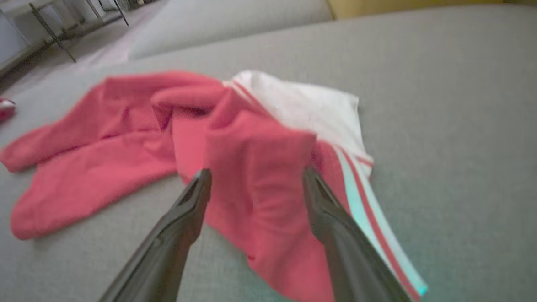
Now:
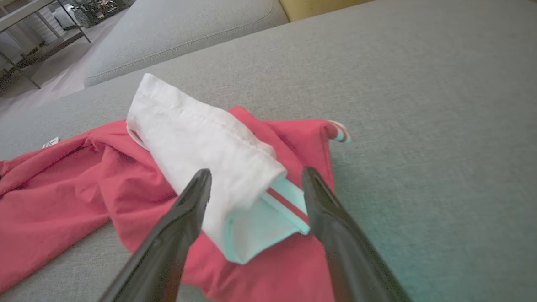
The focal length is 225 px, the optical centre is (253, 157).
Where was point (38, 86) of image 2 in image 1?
[74, 60]
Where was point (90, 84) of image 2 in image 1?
[135, 58]
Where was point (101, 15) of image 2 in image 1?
[141, 1]
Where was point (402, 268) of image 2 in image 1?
[460, 240]
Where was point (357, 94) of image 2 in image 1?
[417, 87]
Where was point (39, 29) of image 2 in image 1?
[81, 6]
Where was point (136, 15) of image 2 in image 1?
[184, 1]
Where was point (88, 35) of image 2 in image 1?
[127, 18]
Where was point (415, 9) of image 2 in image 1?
[472, 19]
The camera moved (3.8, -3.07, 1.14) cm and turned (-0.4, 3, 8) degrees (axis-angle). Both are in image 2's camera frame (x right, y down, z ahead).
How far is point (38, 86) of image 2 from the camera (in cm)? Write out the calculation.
Same point in image 1: (74, 60)
Lens distortion: too large to triangulate
Depth by eye ≈ 167.7 cm
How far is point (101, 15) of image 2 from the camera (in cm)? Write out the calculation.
Same point in image 1: (141, 1)
Lens distortion: small
Without the rotation = (141, 1) rotated by (0.4, -3, -8) degrees = (104, 12)
Shift in x = 104 − 101 = 3 px, too small to triangulate
Depth by eye ≈ 259.9 cm
